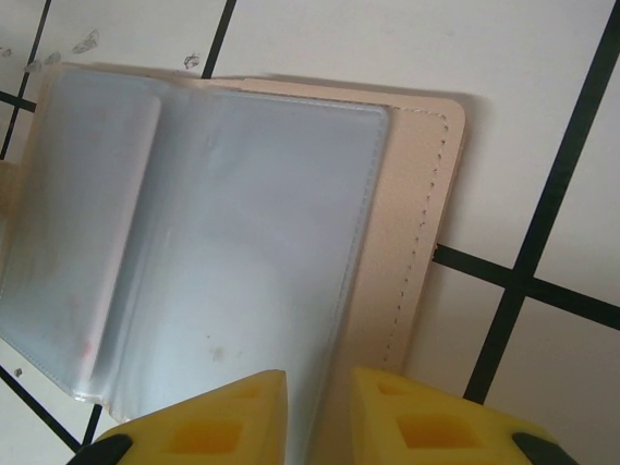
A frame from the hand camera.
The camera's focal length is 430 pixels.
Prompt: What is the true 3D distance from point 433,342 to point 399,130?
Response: My estimate is 4.7 cm.

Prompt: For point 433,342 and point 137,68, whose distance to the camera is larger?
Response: It would be point 137,68.

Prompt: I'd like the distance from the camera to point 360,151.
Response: 9.6 cm, roughly.

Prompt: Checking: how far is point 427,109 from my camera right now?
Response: The camera is 9.5 cm from point 427,109.

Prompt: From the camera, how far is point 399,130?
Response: Somewhere near 9.6 cm.

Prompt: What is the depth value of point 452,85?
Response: 9.4 cm from the camera.

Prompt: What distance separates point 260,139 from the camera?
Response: It's about 10.8 cm away.

